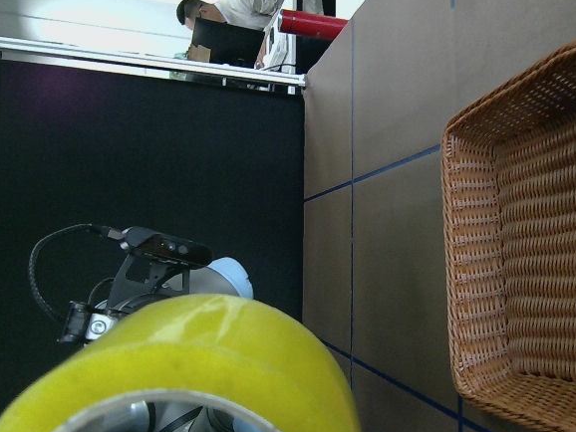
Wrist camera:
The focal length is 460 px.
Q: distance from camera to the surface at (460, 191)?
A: 57.5 cm
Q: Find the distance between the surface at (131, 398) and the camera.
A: 10.4 cm
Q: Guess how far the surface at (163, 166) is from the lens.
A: 136.5 cm
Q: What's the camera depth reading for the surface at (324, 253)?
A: 123.2 cm
